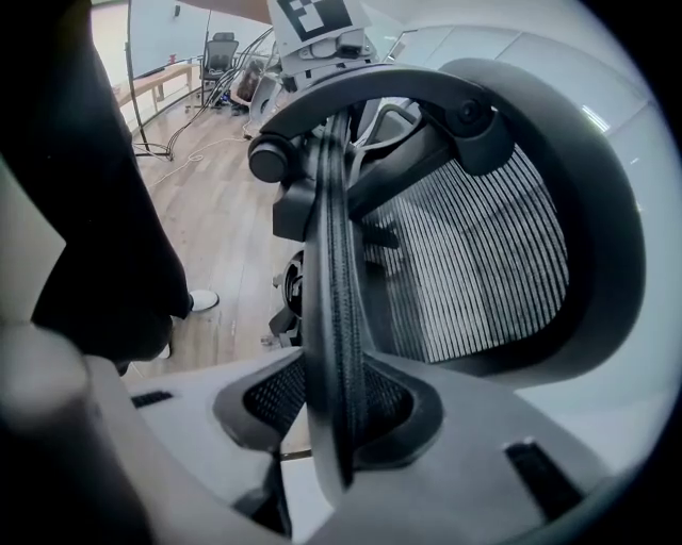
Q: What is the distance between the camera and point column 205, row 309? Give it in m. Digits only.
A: 0.783
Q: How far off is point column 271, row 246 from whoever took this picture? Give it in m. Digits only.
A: 1.092
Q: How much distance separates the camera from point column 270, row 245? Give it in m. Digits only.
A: 1.092
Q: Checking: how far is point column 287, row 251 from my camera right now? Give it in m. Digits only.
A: 1.120
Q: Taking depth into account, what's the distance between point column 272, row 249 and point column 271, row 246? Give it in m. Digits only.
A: 0.027
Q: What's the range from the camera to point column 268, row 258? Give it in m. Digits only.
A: 1.054
